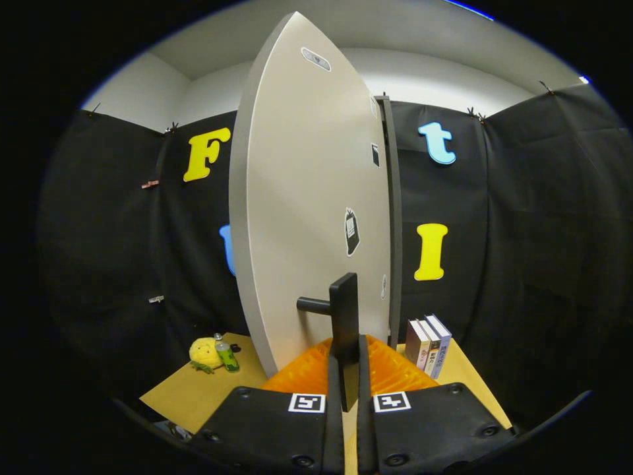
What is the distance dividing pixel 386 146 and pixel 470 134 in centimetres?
91.1

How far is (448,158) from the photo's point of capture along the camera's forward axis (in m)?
0.84

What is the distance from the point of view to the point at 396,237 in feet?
1.27

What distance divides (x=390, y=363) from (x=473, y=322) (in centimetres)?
126.6

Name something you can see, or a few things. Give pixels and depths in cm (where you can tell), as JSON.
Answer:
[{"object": "brown tabletop", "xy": [200, 396]}, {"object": "black upright handle", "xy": [343, 310]}, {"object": "small green bottle", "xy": [225, 355], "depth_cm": 61.8}]

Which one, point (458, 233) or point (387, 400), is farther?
point (458, 233)

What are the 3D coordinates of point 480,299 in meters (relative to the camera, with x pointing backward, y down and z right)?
(-0.877, 0.383, 0.872)

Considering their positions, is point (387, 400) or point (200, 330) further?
point (200, 330)

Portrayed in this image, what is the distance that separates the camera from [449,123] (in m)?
0.82

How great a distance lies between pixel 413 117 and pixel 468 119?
358 millimetres

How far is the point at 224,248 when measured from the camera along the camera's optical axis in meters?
0.92

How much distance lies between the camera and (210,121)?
905 millimetres

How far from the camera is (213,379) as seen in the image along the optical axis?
58.1 centimetres

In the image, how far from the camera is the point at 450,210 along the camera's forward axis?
875mm

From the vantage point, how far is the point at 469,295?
0.90m

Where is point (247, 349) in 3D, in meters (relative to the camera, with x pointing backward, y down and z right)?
(-0.821, 0.569, -0.335)

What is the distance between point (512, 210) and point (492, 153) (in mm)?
379

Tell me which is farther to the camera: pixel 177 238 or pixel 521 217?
pixel 177 238
